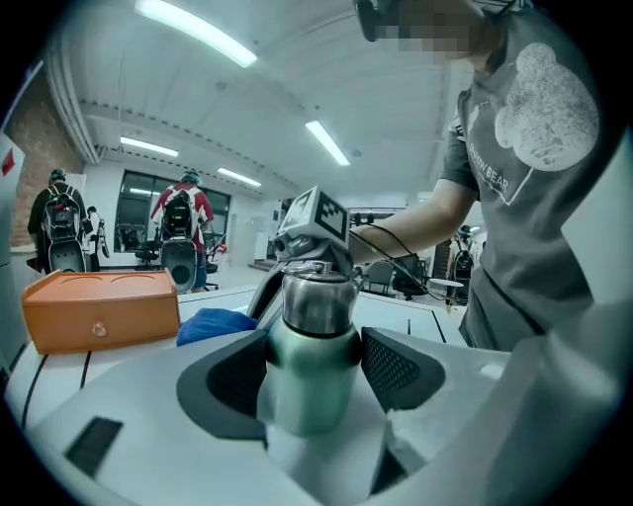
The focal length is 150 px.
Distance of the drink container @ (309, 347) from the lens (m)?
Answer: That's 0.072 m.
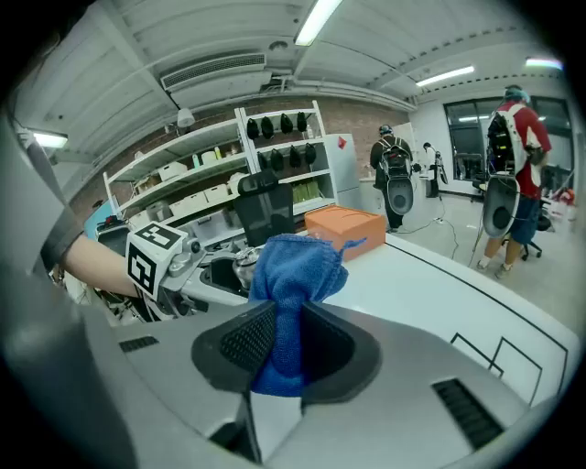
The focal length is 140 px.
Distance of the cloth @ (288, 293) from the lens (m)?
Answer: That's 0.099 m.
